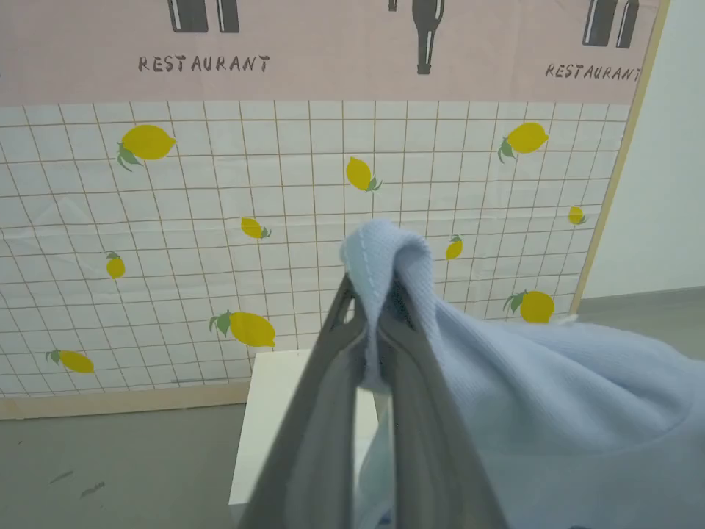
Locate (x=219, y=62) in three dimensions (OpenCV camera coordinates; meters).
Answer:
(-0.174, -0.266, 0.460)

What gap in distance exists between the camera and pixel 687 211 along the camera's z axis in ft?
2.867

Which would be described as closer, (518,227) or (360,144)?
(360,144)

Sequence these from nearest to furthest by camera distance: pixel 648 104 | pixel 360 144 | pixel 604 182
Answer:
pixel 360 144
pixel 604 182
pixel 648 104

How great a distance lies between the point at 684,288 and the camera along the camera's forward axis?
3.277 ft

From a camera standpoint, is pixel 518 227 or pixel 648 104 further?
pixel 648 104

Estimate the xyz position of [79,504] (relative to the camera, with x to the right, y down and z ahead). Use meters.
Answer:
(-0.459, 0.404, 0.598)

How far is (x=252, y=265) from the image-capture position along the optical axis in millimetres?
610

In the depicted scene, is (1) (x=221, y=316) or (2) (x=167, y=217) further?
(1) (x=221, y=316)

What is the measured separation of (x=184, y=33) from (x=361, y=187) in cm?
31.0

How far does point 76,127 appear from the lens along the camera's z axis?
1.560 ft

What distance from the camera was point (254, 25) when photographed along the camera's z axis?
446 mm

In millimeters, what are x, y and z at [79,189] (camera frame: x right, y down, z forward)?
(-397, -110, 515)

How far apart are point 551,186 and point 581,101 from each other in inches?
5.46

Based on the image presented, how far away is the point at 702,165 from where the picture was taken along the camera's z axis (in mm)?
817

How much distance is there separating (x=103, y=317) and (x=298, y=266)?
0.350 meters

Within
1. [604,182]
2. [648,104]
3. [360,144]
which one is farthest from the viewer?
[648,104]

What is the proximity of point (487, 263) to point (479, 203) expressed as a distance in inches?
4.75

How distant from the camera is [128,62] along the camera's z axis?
44.7 cm

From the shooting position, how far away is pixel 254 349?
69.6 centimetres

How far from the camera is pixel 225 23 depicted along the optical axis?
440mm

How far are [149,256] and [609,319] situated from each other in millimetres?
1101

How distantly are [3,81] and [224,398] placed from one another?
2.047 feet
